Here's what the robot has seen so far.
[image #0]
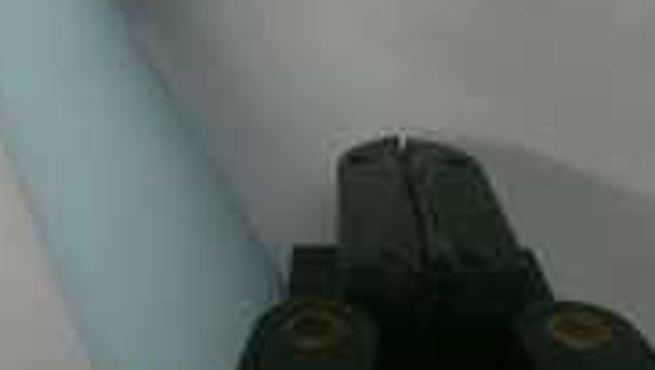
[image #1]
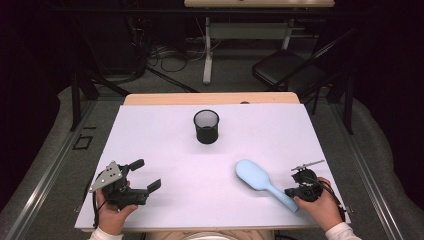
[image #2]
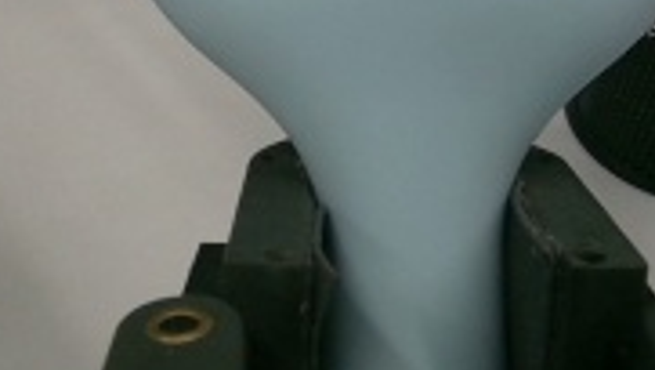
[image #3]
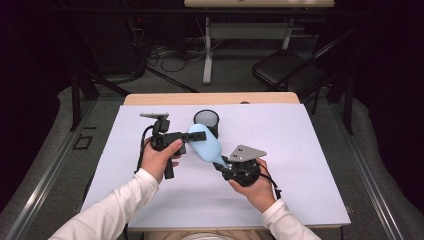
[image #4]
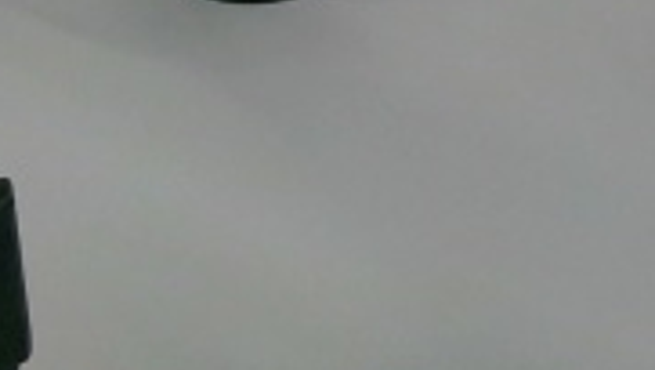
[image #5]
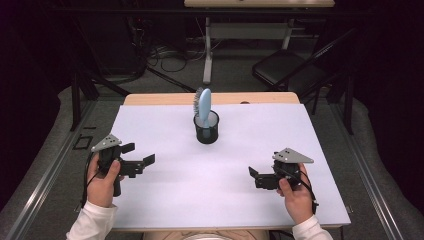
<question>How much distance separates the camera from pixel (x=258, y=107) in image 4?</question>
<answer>It's 274 mm away.</answer>
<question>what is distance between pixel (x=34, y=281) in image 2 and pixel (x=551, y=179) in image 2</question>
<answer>Around 183 mm, point to point.</answer>
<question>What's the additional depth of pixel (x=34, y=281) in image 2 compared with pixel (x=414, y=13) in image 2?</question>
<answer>by 162 mm</answer>
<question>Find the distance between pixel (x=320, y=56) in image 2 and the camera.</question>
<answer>Looks like 73 mm.</answer>
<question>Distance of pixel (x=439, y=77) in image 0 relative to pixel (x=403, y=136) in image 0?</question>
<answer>It comes to 10 mm.</answer>
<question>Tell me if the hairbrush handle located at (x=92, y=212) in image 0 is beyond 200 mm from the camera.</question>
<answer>nope</answer>
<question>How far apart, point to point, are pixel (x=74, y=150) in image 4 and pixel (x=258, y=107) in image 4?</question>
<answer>Approximately 64 mm.</answer>
